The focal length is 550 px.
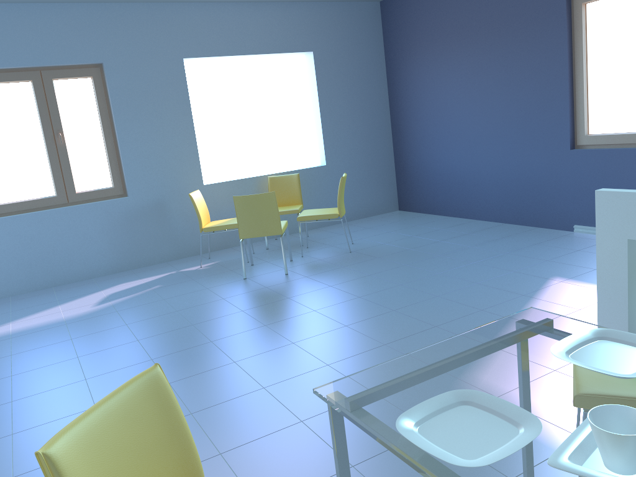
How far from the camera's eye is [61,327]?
154 inches

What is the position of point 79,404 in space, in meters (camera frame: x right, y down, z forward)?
(-1.15, 0.80, 2.66)

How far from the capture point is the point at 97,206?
17.2ft

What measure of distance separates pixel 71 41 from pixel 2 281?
224cm

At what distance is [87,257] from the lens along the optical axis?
524 cm

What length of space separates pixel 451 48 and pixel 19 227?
4499 millimetres

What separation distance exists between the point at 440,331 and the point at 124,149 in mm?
3668

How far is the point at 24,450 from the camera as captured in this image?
7.55 ft

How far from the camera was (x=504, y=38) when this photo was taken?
505cm

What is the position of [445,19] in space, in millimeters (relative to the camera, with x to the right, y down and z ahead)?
(1303, -2236, 5624)

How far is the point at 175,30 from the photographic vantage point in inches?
212

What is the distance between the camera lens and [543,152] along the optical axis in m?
4.92

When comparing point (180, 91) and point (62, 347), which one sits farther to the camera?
point (180, 91)

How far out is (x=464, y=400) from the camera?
1.11 meters

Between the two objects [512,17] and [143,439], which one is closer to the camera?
[143,439]

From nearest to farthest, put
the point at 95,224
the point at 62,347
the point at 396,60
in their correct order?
the point at 62,347 → the point at 95,224 → the point at 396,60

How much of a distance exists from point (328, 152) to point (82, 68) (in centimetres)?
269

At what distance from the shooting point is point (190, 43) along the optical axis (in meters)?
5.47

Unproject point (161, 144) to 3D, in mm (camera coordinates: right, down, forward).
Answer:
(-1552, -931, 5449)

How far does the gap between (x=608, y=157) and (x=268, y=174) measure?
10.9 feet

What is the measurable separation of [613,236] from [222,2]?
4696 millimetres

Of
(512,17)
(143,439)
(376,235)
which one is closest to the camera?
(143,439)

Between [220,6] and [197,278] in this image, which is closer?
[197,278]
